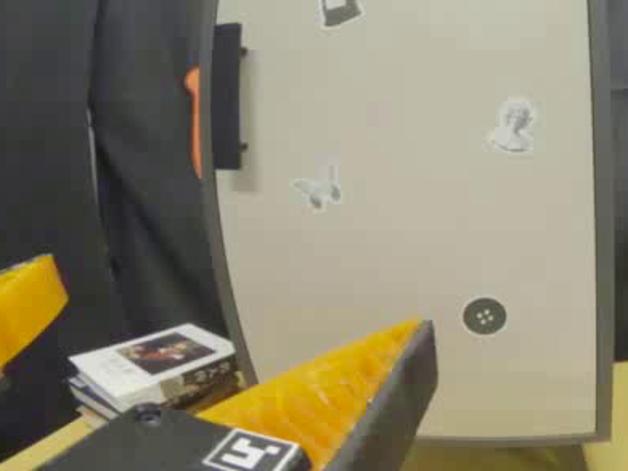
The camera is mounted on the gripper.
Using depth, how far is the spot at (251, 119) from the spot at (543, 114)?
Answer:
~0.263 meters
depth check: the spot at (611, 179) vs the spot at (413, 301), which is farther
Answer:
the spot at (413, 301)
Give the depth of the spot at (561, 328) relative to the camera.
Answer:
~0.403 meters
